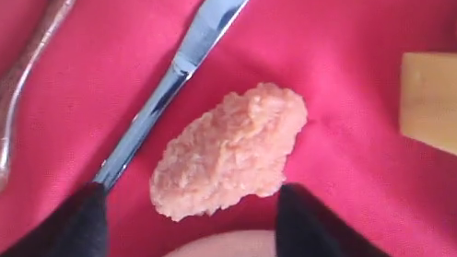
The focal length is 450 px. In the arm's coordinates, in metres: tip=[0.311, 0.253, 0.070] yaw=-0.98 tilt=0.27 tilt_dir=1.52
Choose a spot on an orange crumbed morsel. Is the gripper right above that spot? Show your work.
Orange crumbed morsel: pixel (227, 157)
Going straight down, the gripper lands at: (223, 149)
Offset right in the picture ≈ 0.001 m
Offset up in the picture ≈ -0.003 m
Picture right, in the arm's axes = (cos(yaw), sin(yaw)) = (cos(-0.98), sin(-0.98)) = (0.557, -0.830)
Picture up, in the arm's axes = (-sin(yaw), cos(yaw)) = (0.830, 0.557)
Move = offset right · picture right + offset up · picture up = 0.001 · (0.557, -0.830) + (-0.003) · (0.830, 0.557) = (-0.002, -0.003) m
Target = tip + move = (0.311, 0.253) + (-0.002, -0.003) = (0.309, 0.250) m
Length of the move = √((-0.002)² + (-0.003)²) = 0.004 m
Lined up (within 0.02 m)? 0.004 < 0.02, so yes
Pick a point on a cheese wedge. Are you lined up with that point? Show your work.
Cheese wedge: pixel (442, 85)
Going straight down, the gripper lands at: (223, 149)
Offset right in the picture ≈ 0.074 m
Offset up in the picture ≈ 0.030 m
Picture right, in the arm's axes = (cos(yaw), sin(yaw)) = (cos(-0.98), sin(-0.98)) = (0.557, -0.830)
Picture up, in the arm's axes = (-sin(yaw), cos(yaw)) = (0.830, 0.557)
Move = offset right · picture right + offset up · picture up = 0.074 · (0.557, -0.830) + 0.030 · (0.830, 0.557) = (0.066, -0.045) m
Target = tip + move = (0.311, 0.253) + (0.066, -0.045) = (0.377, 0.208) m
Length of the move = √(0.066² + (-0.045)²) = 0.080 m
Lined up (within 0.02 m)? 0.080 ≥ 0.02, so no
